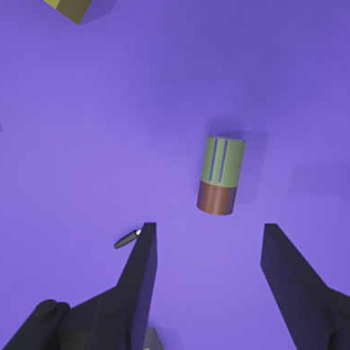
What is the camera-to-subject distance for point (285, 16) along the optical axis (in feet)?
0.520

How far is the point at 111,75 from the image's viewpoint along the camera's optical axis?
7.07 inches

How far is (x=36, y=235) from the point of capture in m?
0.215

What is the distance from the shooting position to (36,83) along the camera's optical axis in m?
0.187

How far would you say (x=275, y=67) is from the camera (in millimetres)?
165

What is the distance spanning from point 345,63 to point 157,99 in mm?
125

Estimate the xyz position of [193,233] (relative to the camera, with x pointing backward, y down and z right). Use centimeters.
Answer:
(-19.7, 4.5, 1.5)

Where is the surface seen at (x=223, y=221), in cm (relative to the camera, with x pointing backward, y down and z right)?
(-19.2, 3.5, 3.8)

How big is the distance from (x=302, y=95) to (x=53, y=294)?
0.833 ft

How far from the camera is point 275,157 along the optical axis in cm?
17.8

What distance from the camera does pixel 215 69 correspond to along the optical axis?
0.170 metres

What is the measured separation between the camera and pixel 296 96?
0.168m

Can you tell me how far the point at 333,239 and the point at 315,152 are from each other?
0.226ft

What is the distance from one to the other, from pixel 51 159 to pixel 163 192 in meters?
0.090

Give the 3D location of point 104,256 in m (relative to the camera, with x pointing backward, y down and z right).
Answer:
(-0.211, 0.067, -0.058)

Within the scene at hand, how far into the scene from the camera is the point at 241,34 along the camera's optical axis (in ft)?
0.537
